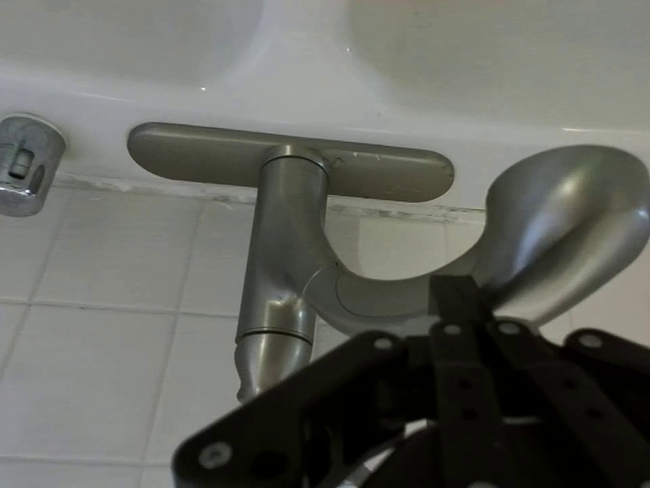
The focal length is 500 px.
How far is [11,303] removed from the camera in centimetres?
41.3

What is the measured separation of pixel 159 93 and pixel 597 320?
0.429m

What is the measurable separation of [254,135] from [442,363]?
0.323 metres

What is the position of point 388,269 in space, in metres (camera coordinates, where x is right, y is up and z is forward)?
(0.059, -0.024, 0.456)

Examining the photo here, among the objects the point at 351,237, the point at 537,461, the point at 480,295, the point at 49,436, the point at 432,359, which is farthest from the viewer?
the point at 351,237

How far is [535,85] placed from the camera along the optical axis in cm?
35.8

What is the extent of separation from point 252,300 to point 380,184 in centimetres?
16.3

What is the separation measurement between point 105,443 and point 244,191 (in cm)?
22.6

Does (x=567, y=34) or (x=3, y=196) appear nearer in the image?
(x=567, y=34)

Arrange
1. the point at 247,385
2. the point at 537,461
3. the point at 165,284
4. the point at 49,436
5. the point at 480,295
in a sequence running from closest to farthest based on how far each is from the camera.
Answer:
the point at 537,461 → the point at 480,295 → the point at 247,385 → the point at 49,436 → the point at 165,284

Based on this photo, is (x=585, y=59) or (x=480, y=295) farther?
(x=585, y=59)

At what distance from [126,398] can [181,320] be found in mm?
69

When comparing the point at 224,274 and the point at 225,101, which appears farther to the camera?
the point at 224,274

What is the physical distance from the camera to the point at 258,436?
9.1 centimetres

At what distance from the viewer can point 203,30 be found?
346 millimetres

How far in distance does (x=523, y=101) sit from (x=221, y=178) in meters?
0.254

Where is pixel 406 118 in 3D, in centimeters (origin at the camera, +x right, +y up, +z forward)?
(6.2, 9.5, 37.3)

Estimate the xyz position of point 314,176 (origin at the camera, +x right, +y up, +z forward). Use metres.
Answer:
(-0.008, 0.054, 0.398)

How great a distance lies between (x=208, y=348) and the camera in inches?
15.89

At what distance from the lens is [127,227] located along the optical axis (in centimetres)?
45.3

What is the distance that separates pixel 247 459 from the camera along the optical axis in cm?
8.6

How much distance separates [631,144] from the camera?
383mm

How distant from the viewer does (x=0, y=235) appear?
439 millimetres
